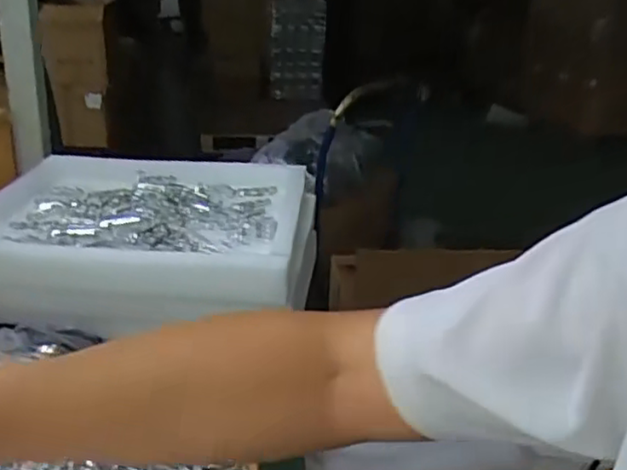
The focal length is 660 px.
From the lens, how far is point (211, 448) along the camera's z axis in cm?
38.1

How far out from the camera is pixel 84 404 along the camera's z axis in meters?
0.347

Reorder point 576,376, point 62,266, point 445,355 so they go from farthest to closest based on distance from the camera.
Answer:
point 62,266 → point 445,355 → point 576,376

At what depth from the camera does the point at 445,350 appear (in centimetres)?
32.9

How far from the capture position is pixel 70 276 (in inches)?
25.20

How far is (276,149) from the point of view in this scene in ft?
7.150

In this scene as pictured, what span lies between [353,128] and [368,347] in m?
1.793

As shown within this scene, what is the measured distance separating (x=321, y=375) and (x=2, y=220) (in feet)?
1.564

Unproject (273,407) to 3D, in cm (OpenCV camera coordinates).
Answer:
(-2.3, 10.0, 38.4)

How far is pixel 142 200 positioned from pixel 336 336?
43.7 centimetres

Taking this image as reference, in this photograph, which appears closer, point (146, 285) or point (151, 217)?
point (146, 285)

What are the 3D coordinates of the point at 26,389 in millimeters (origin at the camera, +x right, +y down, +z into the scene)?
(-147, 79, 336)

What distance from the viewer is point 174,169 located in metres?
0.867

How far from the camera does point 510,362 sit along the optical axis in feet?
1.023

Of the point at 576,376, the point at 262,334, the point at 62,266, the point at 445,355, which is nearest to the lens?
the point at 576,376

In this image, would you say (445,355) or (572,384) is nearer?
(572,384)

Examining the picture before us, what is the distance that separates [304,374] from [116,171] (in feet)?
1.849

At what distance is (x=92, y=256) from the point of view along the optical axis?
2.066 ft

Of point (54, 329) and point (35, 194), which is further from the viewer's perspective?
point (35, 194)

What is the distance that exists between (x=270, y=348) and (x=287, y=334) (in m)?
0.014

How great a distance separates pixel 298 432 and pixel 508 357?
0.471 feet

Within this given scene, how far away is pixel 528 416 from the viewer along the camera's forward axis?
1.012 ft

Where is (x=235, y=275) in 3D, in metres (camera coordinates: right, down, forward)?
(-0.075, 0.039, 0.636)
